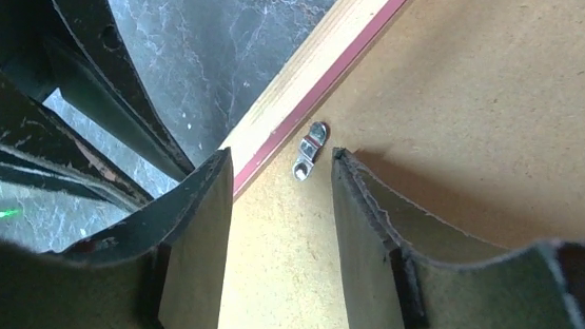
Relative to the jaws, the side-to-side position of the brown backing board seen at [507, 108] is 2.4 in to the right.
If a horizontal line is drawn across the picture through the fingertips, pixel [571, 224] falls below it.
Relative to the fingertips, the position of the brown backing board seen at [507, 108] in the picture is higher.
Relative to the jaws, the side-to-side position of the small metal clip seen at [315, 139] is 0.5 in to the right.
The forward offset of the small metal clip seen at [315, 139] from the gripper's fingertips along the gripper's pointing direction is 0.5 in.
